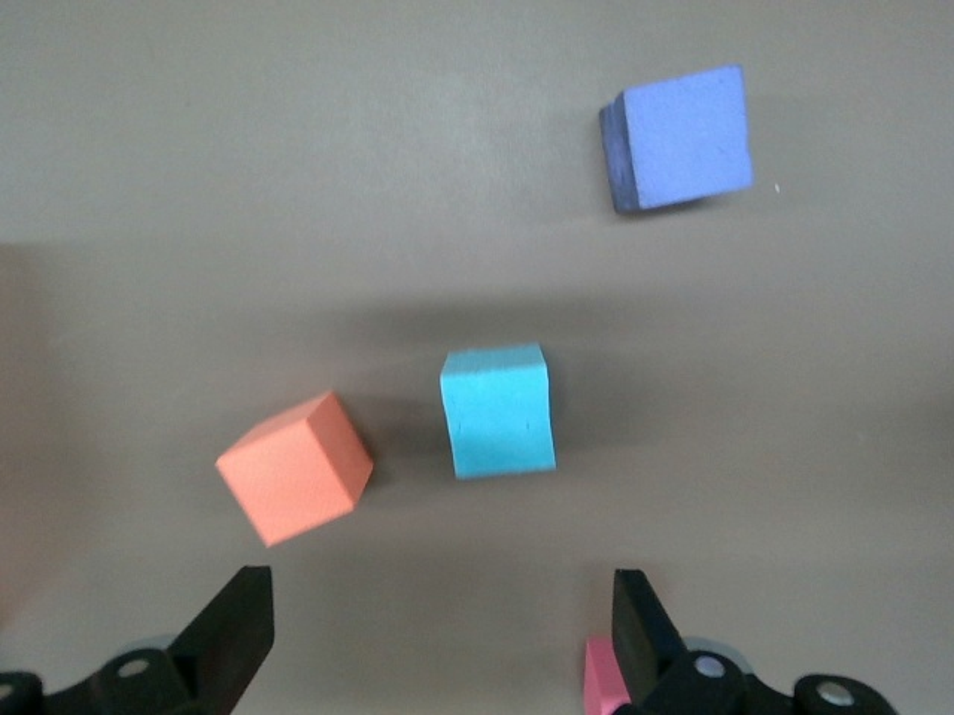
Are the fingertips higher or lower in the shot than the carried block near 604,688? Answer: higher
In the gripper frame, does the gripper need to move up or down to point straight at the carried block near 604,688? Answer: down
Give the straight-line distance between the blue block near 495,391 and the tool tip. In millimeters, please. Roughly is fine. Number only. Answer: 163
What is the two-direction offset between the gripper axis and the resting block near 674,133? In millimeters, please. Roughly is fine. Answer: 107 right / 166 up
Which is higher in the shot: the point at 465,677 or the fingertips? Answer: the fingertips
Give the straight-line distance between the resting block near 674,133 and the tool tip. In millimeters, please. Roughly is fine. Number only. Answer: 241
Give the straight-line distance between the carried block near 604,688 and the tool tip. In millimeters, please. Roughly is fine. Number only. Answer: 288
